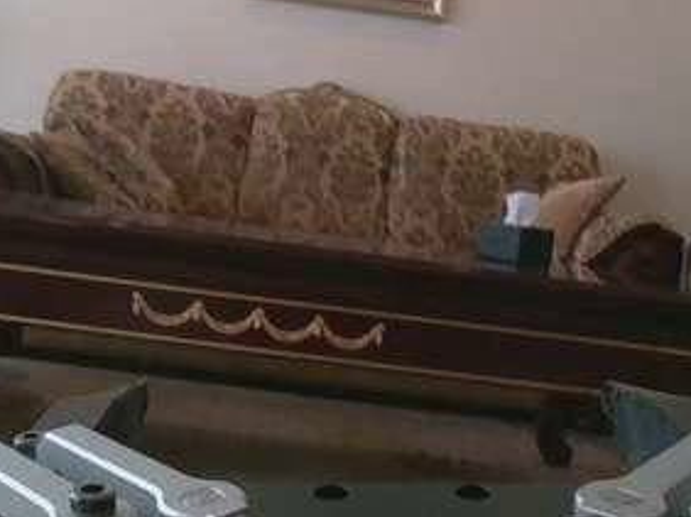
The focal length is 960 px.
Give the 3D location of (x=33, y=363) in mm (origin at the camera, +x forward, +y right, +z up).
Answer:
(2880, -934, -312)

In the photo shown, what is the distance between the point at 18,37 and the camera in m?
3.78

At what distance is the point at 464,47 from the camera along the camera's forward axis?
383.2 centimetres

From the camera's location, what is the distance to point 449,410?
3.04m

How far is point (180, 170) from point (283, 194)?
385 millimetres

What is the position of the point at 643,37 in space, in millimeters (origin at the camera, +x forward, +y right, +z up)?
(3848, 1206, 896)

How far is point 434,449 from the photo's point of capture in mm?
2516

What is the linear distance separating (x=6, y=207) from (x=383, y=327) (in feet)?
2.37

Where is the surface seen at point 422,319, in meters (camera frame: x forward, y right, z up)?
(1.767, 0.139, -0.109)

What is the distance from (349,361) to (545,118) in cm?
235.5

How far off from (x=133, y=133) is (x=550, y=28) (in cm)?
170.9

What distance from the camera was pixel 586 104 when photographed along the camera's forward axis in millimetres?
3856

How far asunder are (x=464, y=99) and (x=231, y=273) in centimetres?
230.4

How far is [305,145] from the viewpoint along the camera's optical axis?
3538 mm

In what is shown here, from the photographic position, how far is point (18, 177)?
287.9 cm

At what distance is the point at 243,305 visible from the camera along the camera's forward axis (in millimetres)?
1758

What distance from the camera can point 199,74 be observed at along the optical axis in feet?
12.50

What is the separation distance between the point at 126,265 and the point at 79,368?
1.24 metres
